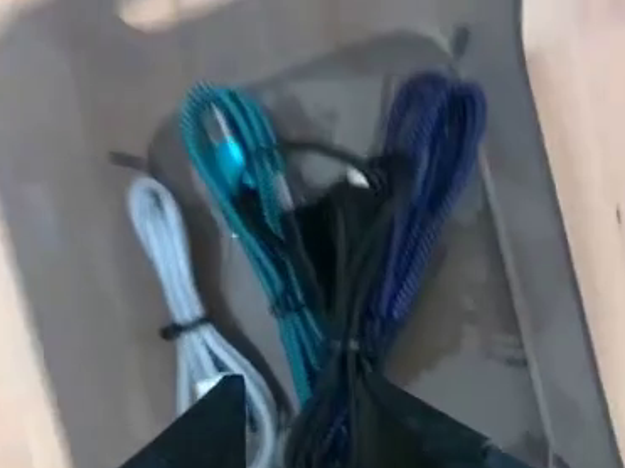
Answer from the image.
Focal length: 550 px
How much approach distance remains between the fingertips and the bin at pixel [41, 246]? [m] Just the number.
0.137
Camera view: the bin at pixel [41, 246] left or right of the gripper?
left
